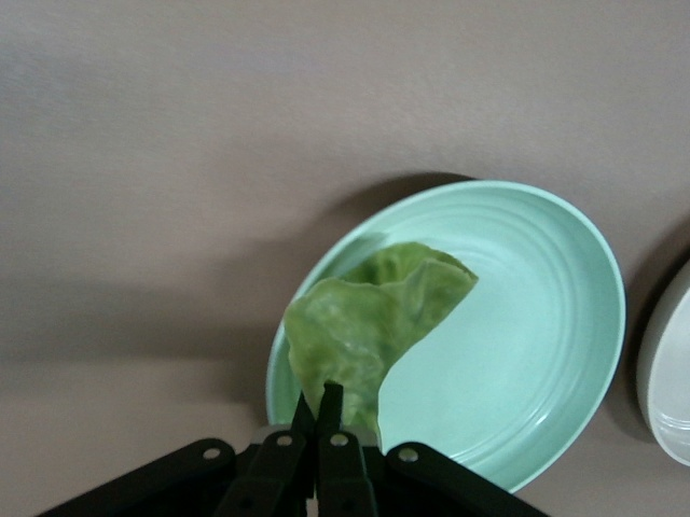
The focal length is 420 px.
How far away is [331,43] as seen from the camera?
0.178m

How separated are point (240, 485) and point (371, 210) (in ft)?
0.459

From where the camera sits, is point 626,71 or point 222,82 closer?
point 222,82

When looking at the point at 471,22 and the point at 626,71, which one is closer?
the point at 471,22

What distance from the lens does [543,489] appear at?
29.6cm

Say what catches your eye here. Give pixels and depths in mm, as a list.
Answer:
- mint green plate (539, 355): 248 mm
- lettuce (367, 323): 158 mm

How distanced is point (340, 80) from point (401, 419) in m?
0.182

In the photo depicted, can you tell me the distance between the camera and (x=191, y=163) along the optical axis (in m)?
0.178

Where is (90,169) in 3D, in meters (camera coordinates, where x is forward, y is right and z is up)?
(0.170, -0.106, 0.038)

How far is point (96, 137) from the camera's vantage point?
16.7cm

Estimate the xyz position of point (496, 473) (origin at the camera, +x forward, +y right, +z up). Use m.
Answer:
(0.253, 0.090, -0.129)

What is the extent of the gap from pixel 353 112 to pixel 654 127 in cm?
17.3

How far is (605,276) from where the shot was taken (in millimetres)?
220

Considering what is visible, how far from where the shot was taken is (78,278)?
18.1 cm

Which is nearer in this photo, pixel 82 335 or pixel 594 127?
pixel 82 335

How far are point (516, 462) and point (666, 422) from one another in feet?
0.429

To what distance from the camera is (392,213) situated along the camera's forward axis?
0.179m

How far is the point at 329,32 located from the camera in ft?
0.579
